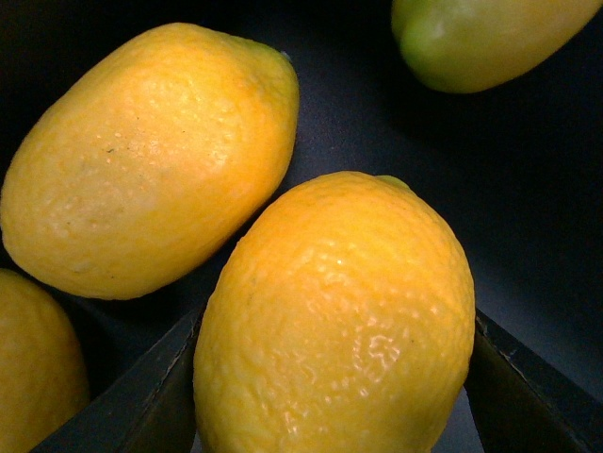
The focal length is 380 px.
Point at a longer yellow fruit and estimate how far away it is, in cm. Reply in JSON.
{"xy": [135, 176], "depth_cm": 7.6}
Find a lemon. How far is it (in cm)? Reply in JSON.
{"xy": [42, 370], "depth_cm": 8.3}
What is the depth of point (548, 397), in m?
0.066
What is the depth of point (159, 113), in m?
0.077
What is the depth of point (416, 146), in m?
0.136
